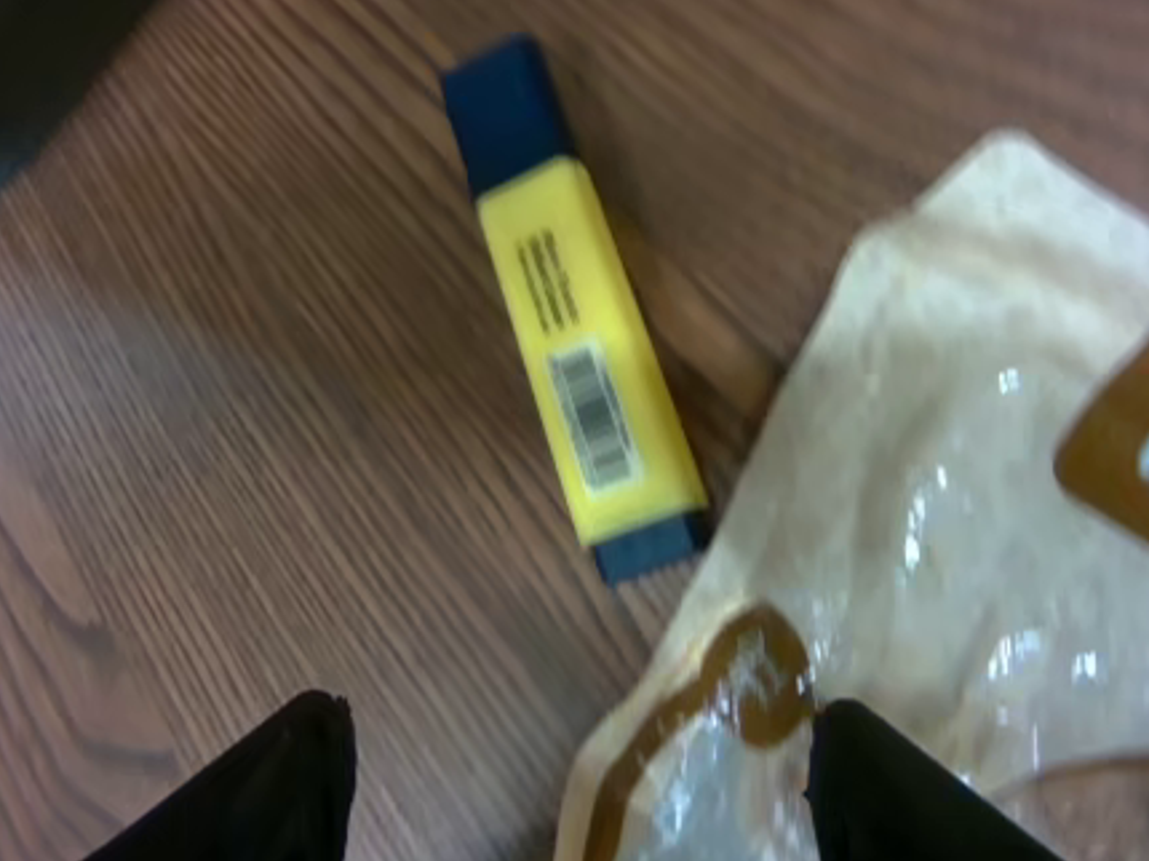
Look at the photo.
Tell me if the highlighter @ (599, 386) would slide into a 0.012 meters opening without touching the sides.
nope
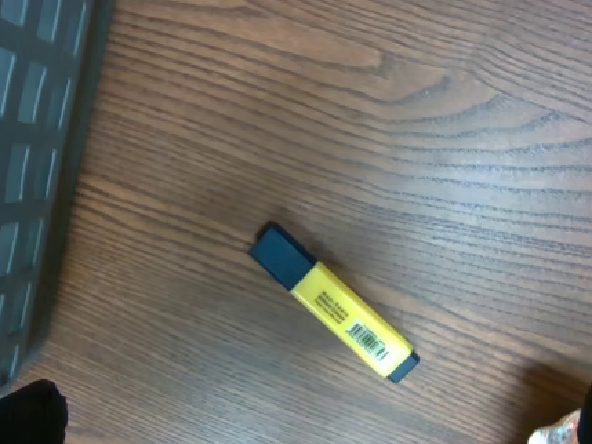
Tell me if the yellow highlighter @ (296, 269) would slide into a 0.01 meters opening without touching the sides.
nope
